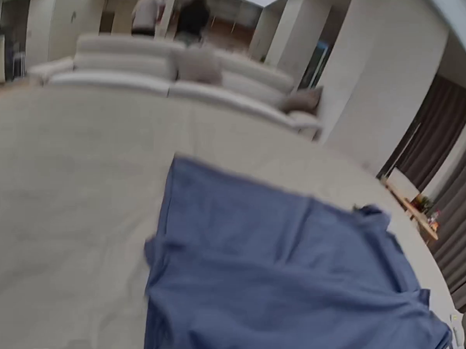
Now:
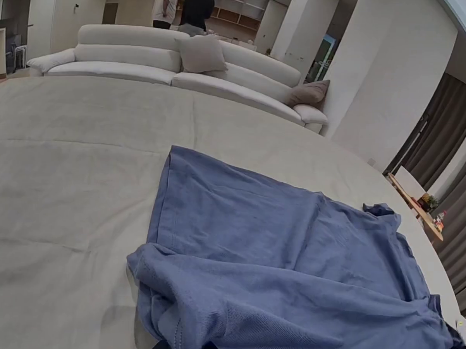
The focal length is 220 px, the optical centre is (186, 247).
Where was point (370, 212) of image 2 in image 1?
[360, 212]
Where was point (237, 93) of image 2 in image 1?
[232, 101]
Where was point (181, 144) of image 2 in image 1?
[182, 152]
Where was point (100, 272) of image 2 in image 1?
[115, 264]
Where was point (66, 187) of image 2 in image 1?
[79, 190]
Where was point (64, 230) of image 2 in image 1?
[80, 228]
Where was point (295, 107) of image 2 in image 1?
[289, 113]
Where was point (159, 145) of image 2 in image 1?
[162, 153]
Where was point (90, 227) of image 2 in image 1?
[105, 225]
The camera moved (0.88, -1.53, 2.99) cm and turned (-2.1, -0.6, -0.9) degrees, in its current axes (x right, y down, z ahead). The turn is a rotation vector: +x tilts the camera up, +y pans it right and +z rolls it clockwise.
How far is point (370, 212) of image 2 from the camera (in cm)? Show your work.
Same point in image 1: (360, 212)
Lens distortion: too large to triangulate
Estimated depth ≈ 40.2 cm
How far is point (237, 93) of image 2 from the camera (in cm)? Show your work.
Same point in image 1: (232, 101)
Lens distortion: too large to triangulate
Estimated depth ≈ 142.4 cm
